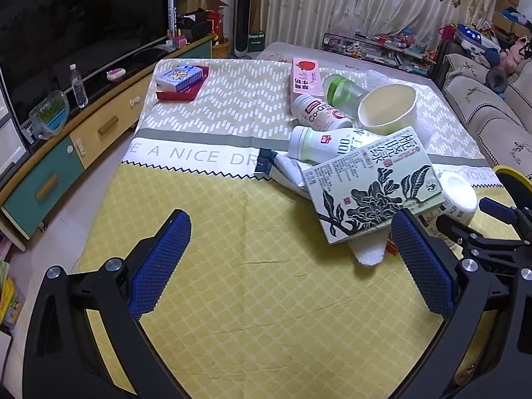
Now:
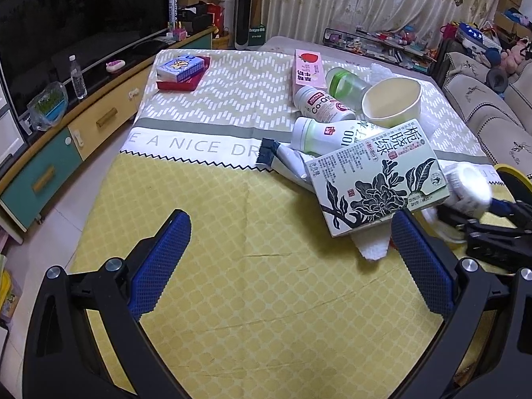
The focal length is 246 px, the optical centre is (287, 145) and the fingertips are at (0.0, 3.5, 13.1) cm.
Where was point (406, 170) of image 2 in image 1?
[401, 177]
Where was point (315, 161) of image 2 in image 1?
[311, 170]
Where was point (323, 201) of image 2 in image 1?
[319, 210]
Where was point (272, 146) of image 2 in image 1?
[269, 156]
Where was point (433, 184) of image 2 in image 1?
[428, 191]
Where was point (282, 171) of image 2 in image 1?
[280, 179]
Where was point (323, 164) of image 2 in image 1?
[319, 173]
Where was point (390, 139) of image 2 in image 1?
[385, 147]
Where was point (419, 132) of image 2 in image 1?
[414, 139]
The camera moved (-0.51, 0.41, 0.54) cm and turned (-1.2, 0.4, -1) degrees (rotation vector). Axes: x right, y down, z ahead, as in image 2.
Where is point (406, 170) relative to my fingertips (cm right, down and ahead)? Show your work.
Match in image 1: (401, 177)
Lens distortion: too large to triangulate
Depth ≈ 20.1 cm
Right of the camera ≈ 10.7 cm
Down from the camera ≈ 2.3 cm
Offset = (right, down, depth) − fingertips = (10.7, 2.3, 20.1) − (0.0, 3.5, 13.1) = (10.7, -1.2, 7.0) cm
Between the fingers? no
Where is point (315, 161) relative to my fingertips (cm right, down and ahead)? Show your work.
Match in image 1: (311, 170)
Lens distortion: small
Corrected for the turn = (311, 170) rotated by (1.2, -0.4, 1) degrees = (309, 165)
Shift in x = 309 − 315 = -6 px, too small to triangulate
Depth ≈ 22.2 cm
Right of the camera = (x − centre x) × depth / focal length = (315 − 287) × 22.2 / 246 = 2.5 cm
Down from the camera = (y − centre y) × depth / focal length = (161 − 145) × 22.2 / 246 = 1.4 cm
Offset = (right, down, depth) − fingertips = (2.5, 1.4, 22.2) − (0.0, 3.5, 13.1) = (2.5, -2.1, 9.1) cm
Between the fingers? no
